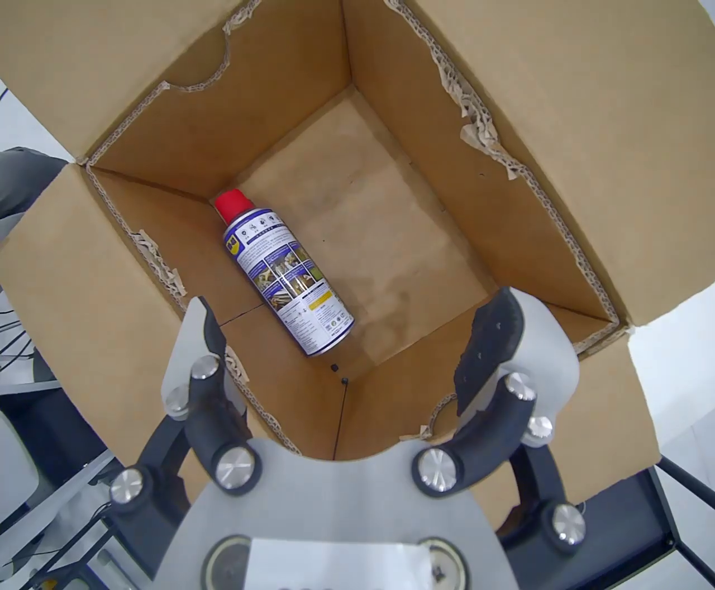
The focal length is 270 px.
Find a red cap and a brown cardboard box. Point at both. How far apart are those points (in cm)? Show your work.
Red cap: at (234, 205), depth ≈ 27.5 cm
Brown cardboard box: at (503, 139), depth ≈ 15.1 cm
Gap across the image ≈ 20.8 cm
Depth gap = 27.5 - 15.1 = 12.4 cm
Total distance = sqrt(gap across the image^2 + depth gap^2) = sqrt(20.8^2 + 12.4^2) = 24.2 cm
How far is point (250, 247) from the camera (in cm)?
26.0
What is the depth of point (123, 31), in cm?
15.0
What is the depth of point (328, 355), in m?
0.334
